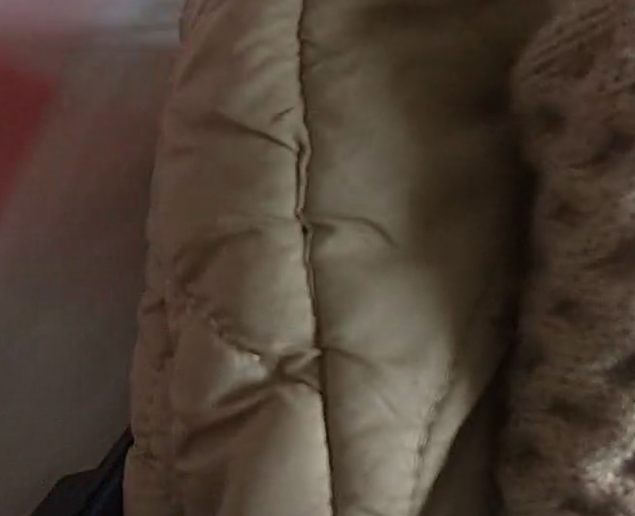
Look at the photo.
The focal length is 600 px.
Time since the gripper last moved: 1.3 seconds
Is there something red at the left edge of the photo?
Yes, there is a blurry red area at the left edge.
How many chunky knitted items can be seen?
There is one chunky knitted item.
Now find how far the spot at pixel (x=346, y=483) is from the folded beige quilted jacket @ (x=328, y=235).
It comes to 0.029 m.
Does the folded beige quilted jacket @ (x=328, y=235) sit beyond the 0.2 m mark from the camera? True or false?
False
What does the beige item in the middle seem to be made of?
It seems to be made of smooth, padded fabric.
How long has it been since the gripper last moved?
1.3 seconds
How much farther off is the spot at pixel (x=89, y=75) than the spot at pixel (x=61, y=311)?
Depth difference is 0.029 m.
